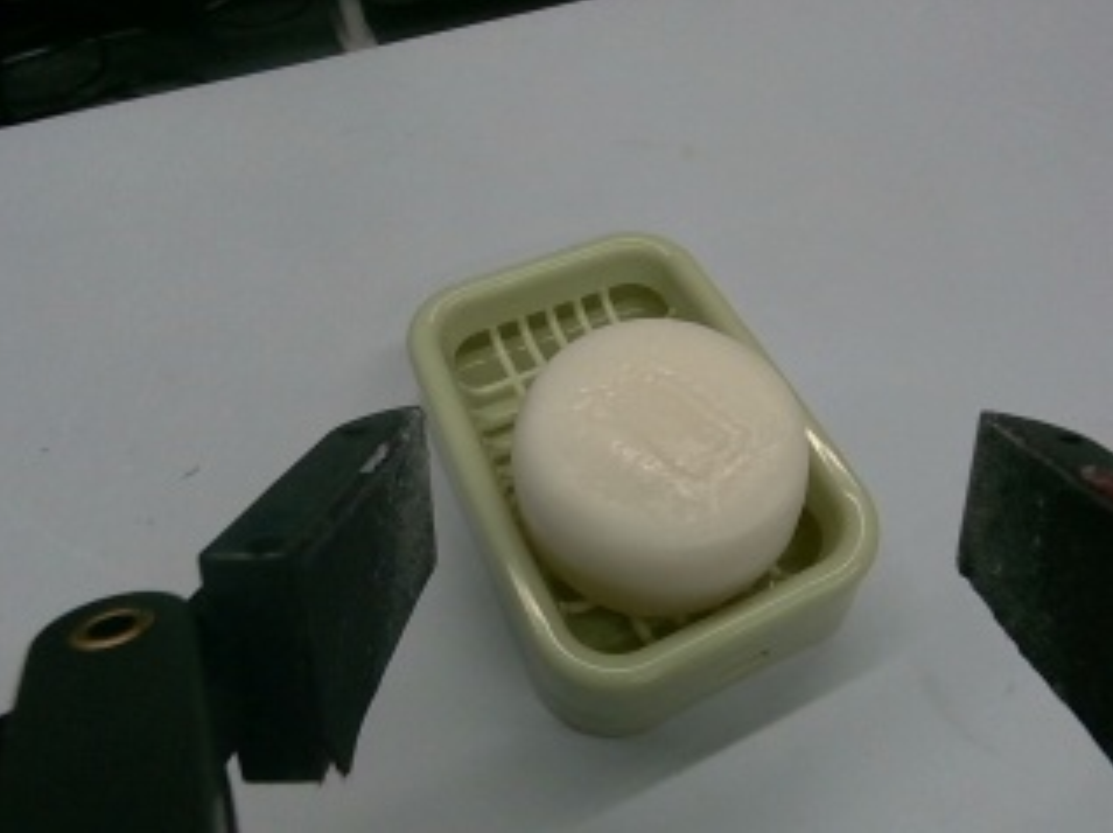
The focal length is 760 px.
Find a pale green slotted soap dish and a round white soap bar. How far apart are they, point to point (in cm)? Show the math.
Pale green slotted soap dish: at (621, 666), depth ≈ 15.3 cm
Round white soap bar: at (663, 439), depth ≈ 16.1 cm
Offset in the image plane ≈ 4.7 cm
Depth offset = 16.1 - 15.3 = 0.8 cm
Distance = √(offset in the image plane² + depth offset²) = √(4.7² + 0.8²) = 4.8 cm
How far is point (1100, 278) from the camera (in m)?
0.265
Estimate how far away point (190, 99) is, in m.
0.304
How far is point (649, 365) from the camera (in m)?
0.171
